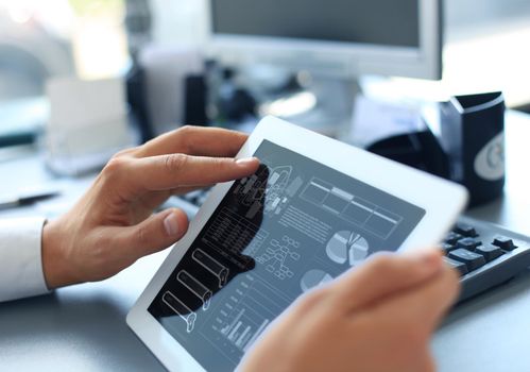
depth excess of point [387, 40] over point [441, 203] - 444 millimeters.
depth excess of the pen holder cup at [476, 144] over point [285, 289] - 202 millimeters.
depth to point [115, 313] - 838 millimeters.
